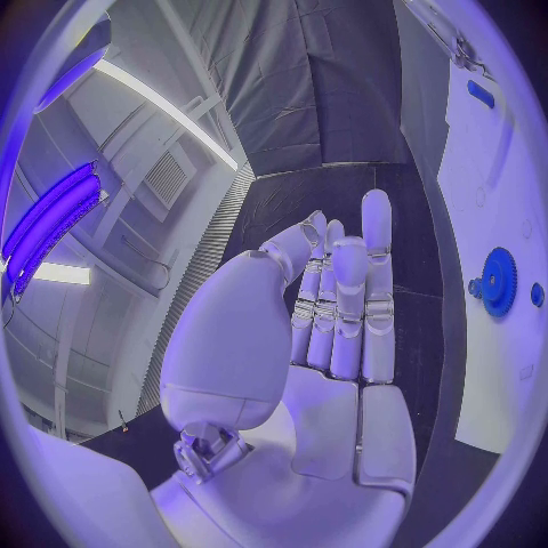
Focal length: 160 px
- is the surface at (407,316) more distant from the lens than the surface at (339,195)
A. Yes
B. No
- B
- In this picture, how far from the camera is the surface at (208,155)?
A. 300.2 cm
B. 100.3 cm
C. 173.6 cm
- C
- From this vantage point, how far off is the surface at (176,158)?
A. 140.4 cm
B. 95.6 cm
- A
- Estimate the distance from the camera to the surface at (153,160).
A. 204.6 cm
B. 59.9 cm
C. 32.4 cm
D. 110.7 cm
- D
- Can you measure the surface at (339,195) to the surface at (407,316)?
A. 20.1 cm
B. 37.0 cm
C. 10.9 cm
D. 68.1 cm
- D
- What's the camera depth reading for the surface at (262,121)?
A. 97.8 cm
B. 45.4 cm
- A
- Estimate the distance from the camera to the surface at (339,174).
A. 96.9 cm
B. 60.5 cm
- A
